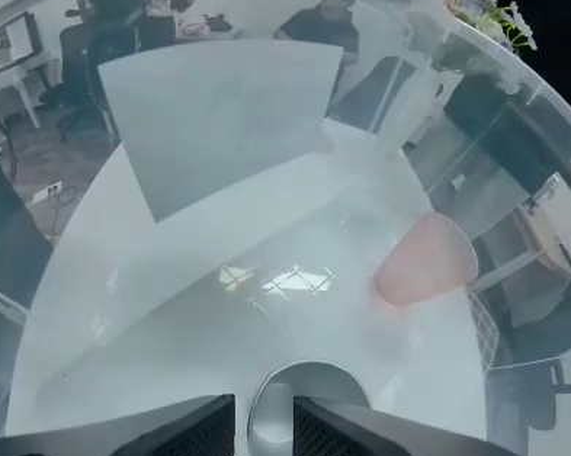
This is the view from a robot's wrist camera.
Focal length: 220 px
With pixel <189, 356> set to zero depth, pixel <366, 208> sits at 20.1 cm.
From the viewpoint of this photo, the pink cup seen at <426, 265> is 20.3 cm away.
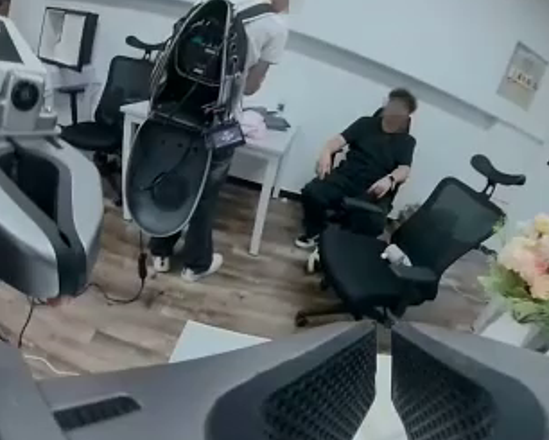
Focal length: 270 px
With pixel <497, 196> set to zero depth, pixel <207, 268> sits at -38.8 cm.
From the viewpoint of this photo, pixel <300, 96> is 219.6 cm away.
